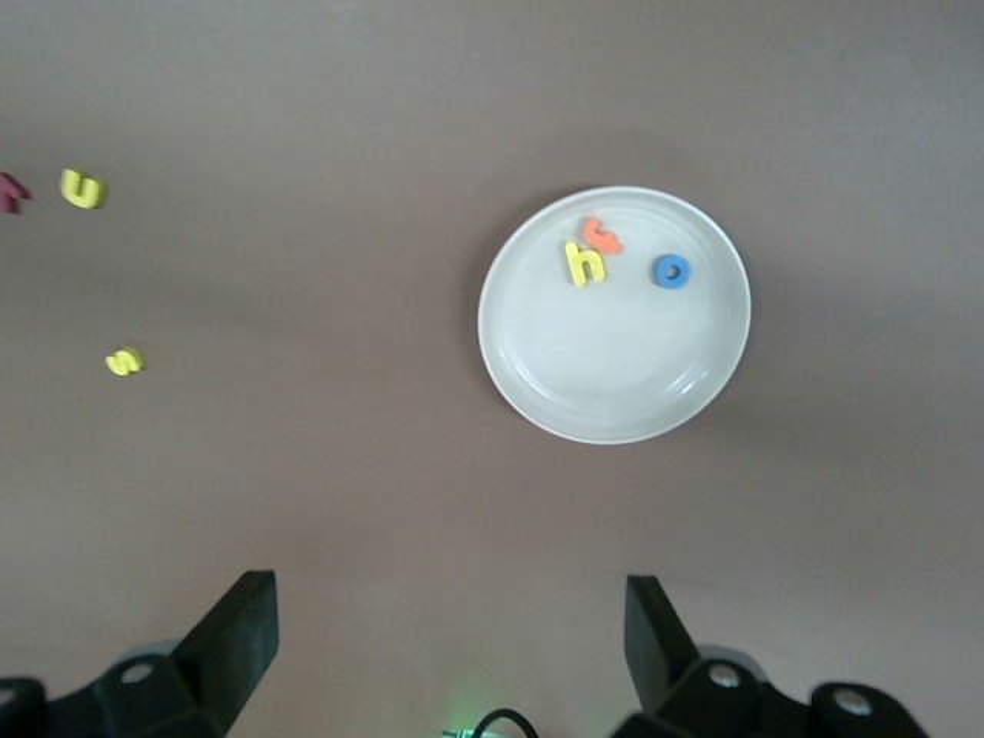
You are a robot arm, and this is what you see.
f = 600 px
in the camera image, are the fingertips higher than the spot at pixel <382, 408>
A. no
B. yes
A

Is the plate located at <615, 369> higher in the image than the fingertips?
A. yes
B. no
A

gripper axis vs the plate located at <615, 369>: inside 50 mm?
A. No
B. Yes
A

